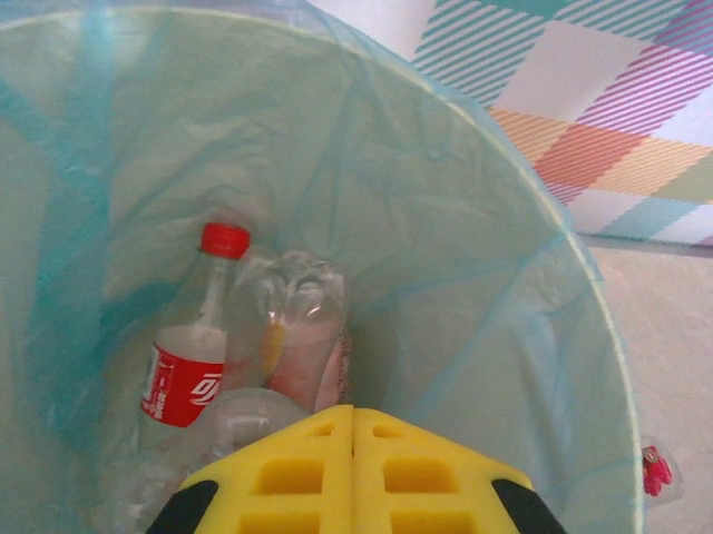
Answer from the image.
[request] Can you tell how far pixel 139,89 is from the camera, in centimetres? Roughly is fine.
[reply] roughly 18 centimetres
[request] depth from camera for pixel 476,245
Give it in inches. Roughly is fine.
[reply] roughly 8 inches
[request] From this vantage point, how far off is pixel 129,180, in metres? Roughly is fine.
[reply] roughly 0.22 metres
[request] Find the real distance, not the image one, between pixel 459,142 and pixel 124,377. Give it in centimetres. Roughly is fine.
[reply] roughly 31 centimetres
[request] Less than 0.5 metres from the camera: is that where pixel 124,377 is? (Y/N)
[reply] Y
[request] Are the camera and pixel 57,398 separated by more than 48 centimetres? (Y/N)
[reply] N
